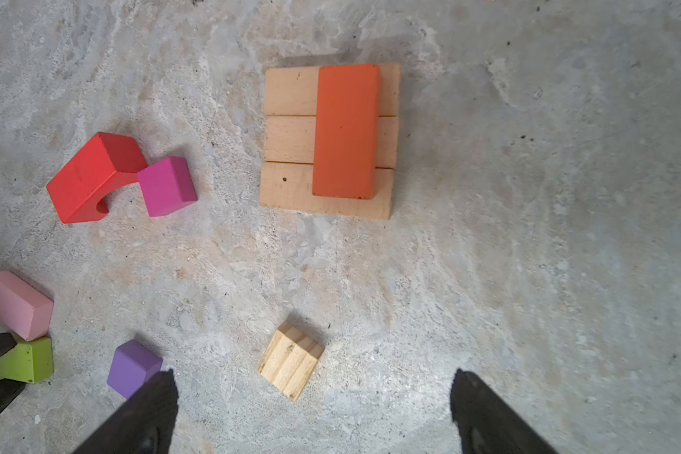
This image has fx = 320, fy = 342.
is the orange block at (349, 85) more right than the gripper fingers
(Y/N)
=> Y
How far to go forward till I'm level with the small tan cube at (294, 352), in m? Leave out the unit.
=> 0.070
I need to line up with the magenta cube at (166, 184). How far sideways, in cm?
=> left by 9.2
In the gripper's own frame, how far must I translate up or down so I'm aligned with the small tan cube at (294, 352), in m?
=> down by 0.068
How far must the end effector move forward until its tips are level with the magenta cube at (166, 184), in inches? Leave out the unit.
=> 5.2
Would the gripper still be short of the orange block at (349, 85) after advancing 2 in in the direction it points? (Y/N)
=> Y
